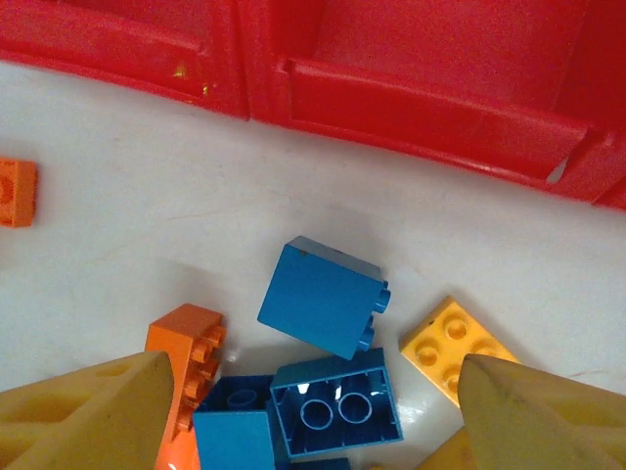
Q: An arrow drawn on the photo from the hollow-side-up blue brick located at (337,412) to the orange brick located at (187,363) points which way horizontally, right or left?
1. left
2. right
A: 1.
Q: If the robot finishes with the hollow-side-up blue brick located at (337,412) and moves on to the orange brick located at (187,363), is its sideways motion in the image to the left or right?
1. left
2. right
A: 1.
